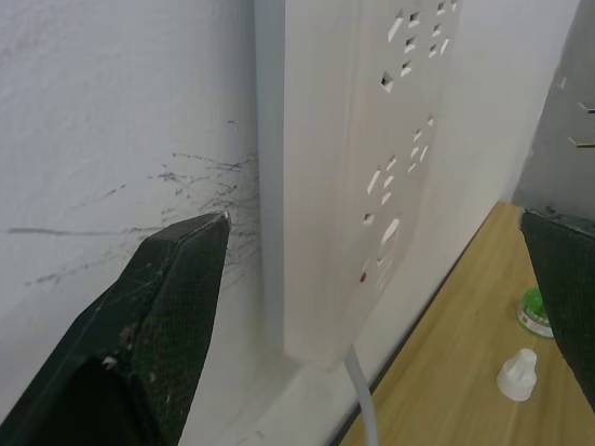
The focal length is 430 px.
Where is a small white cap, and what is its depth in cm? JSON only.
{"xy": [516, 376], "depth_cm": 32.3}
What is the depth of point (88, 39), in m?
0.076
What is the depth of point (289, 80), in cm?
10.1
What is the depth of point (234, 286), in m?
0.126
